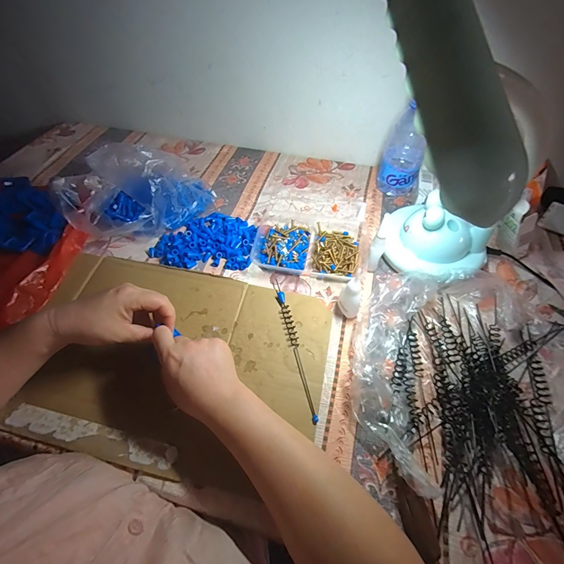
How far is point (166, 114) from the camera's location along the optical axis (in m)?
0.815

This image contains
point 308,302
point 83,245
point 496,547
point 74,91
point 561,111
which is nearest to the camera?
point 496,547

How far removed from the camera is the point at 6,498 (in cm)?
22.6

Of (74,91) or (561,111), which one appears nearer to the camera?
(561,111)

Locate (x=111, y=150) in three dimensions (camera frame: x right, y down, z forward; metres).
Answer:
(-0.252, -0.195, 0.455)

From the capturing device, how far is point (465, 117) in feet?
0.712

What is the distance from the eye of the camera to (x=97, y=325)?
1.121 feet

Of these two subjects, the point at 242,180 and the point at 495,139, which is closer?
the point at 495,139

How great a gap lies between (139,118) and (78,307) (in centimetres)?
71.1

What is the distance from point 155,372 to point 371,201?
0.448m

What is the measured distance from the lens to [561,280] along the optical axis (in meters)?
0.454

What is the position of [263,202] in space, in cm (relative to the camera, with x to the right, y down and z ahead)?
(-3.4, -14.6, 56.7)

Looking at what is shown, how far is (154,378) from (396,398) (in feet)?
0.949

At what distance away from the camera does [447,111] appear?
0.218 meters

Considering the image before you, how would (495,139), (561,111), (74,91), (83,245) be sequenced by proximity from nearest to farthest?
1. (495,139)
2. (83,245)
3. (561,111)
4. (74,91)

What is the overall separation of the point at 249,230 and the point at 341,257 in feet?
0.516

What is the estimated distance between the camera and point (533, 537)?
302 mm

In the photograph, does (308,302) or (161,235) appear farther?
(161,235)

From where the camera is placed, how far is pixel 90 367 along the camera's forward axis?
0.394 m

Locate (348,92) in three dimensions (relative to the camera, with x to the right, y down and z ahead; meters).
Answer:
(0.116, -0.332, 0.547)

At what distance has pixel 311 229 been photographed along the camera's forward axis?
515 millimetres

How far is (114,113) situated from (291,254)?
0.693 m

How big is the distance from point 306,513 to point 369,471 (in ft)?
0.316
